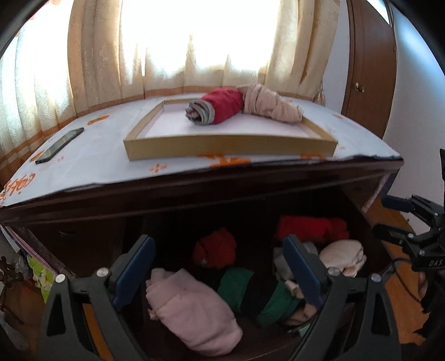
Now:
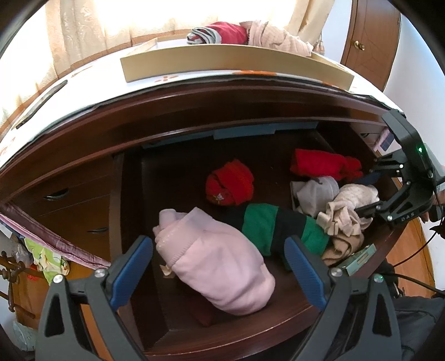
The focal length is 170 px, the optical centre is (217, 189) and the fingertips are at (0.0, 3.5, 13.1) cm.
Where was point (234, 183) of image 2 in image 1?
[217, 250]
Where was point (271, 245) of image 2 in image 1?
[241, 304]
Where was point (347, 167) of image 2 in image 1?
[330, 230]
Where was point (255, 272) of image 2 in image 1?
[224, 324]
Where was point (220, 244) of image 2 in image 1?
[194, 300]
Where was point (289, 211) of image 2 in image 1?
[265, 276]
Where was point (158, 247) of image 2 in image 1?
[147, 296]
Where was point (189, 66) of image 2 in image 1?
[179, 152]
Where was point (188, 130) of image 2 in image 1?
[177, 208]
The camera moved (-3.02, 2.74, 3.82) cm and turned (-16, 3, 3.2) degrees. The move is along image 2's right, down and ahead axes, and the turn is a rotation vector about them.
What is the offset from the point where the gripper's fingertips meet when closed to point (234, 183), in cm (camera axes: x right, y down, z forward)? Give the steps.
Same point in image 1: (217, 250)
Lens distortion: small
With the camera's turn undone = (217, 250) rotated by (16, -3, -3.2) degrees = (210, 200)
Parallax in x = 210 − 234 = -24 px
Pixels from centre = 210 − 217 = -7 px
Depth = (focal length × move right − pixels from centre × move ahead) / parallax = (170 × (-3.02) − (-7) × 3.82) / (-24) = (-513.4 − (-26.74)) / (-24) = -486.66 / (-24) = 20.3 cm
Right of the camera = (x − centre x) × depth / focal length = (234 − 217) × 20.3 / 170 = 2.0 cm
Down from the camera = (y − centre y) × depth / focal length = (183 − 189) × 20.3 / 170 = -0.7 cm
Offset = (right, down, depth) − fingertips = (2.0, -0.7, 20.3) − (0.0, 3.5, 13.1) = (2.0, -4.2, 7.2) cm
If I closed now, would that point be between the fingertips? no
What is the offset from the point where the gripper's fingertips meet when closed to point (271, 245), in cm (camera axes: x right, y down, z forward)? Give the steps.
Same point in image 1: (241, 304)
Lens distortion: large, but it mostly cancels out here
With the camera's turn undone = (241, 304) rotated by (16, -3, -3.2) degrees = (234, 243)
Parallax in x = 234 − 271 = -37 px
Pixels from centre = 234 − 217 = 17 px
Depth = (focal length × move right − pixels from centre × move ahead) / parallax = (170 × (-3.02) − 17 × 3.82) / (-37) = (-513.4 − 64.94) / (-37) = -578.34 / (-37) = 15.6 cm
Right of the camera ≈ 5.3 cm
Down from the camera ≈ 5.6 cm
Offset = (right, down, depth) − fingertips = (5.3, 5.6, 15.6) − (0.0, 3.5, 13.1) = (5.3, 2.1, 2.5) cm
If I closed now, would that point be between the fingertips? no
